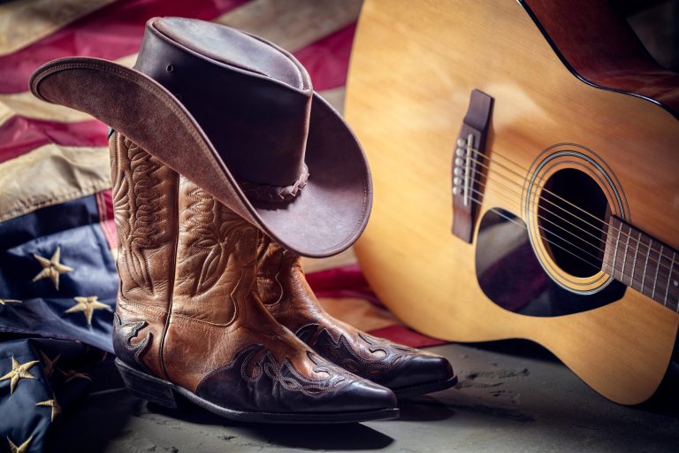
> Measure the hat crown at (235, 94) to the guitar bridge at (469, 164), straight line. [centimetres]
About 35.0 cm, straight-line.
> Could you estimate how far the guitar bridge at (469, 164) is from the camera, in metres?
Close to 1.258 m.
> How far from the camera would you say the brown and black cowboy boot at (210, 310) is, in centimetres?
About 108.7 cm.
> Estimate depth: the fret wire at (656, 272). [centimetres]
107.3 cm or so.
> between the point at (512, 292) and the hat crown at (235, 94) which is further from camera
The point at (512, 292) is further.
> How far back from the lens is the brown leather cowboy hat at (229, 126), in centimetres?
It's 102.0 cm away.
